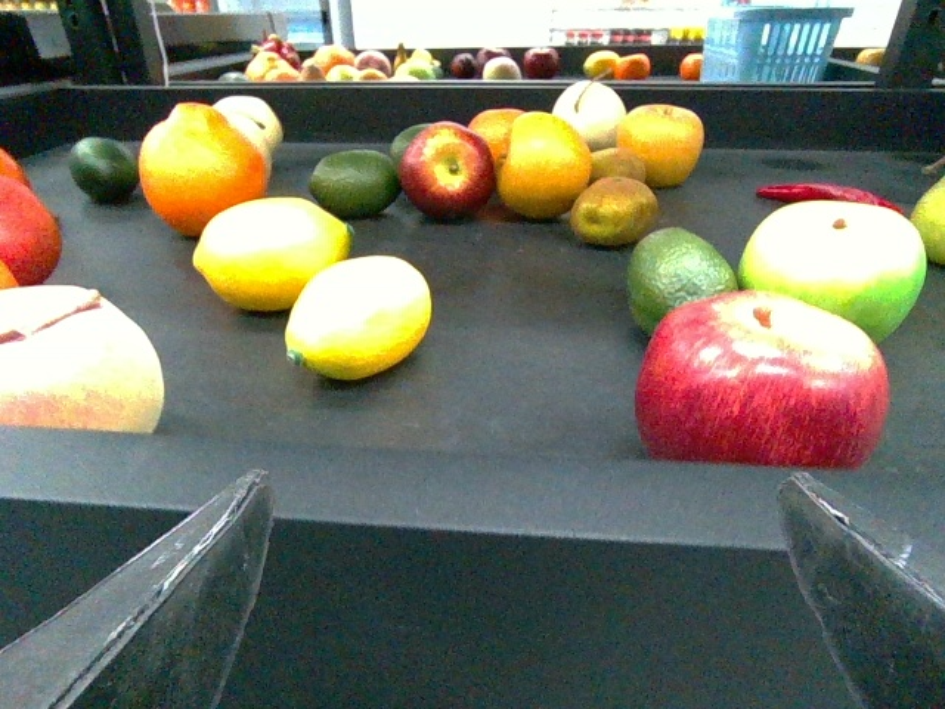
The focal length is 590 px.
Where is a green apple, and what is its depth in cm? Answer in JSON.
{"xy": [834, 265], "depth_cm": 27.9}
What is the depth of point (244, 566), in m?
0.09
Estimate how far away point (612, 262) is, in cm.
44.8
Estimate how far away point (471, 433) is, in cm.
26.9
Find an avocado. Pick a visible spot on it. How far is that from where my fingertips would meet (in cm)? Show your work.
Where the fingertips would meet: at (518, 494), depth ≈ 10.0 cm
Avocado: at (679, 275), depth ≈ 30.5 cm
Forward = object depth − fingertip depth = 30.5 − 10.0 = 20.5 cm
Right of the fingertips ≈ 10.0 cm
Down from the fingertips ≈ -6.8 cm
Straight-line distance = √(forward² + right² + down²) = √(20.5² + 10.0² + (-6.8)²) = 23.8 cm
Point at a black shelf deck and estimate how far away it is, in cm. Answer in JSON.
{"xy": [517, 401], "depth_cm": 29.1}
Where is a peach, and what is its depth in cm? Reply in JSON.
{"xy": [74, 362], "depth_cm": 20.5}
